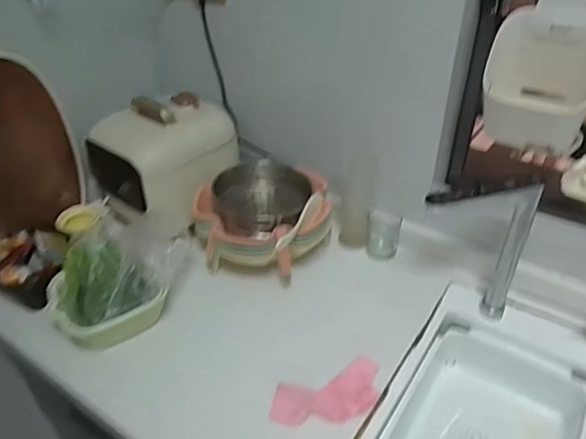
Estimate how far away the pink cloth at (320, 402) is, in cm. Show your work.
Edge pixels: (268, 417), (374, 382)
Real size ≈ 16.5 cm
Size in the image = sqrt((374 - 268)^2 + (417 - 382)^2) = 112 px
Focal length ≈ 480 px
Depth = focal length * real size / size in the image = 480 * 16.5 / 112 = 70.7 cm
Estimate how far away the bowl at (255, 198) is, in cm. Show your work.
Edge pixels: (211, 193), (312, 193)
Real size ≈ 19.3 cm
Size in the image = 312 - 211 = 101 px
Depth = focal length * real size / size in the image = 480 * 19.3 / 101 = 91.7 cm
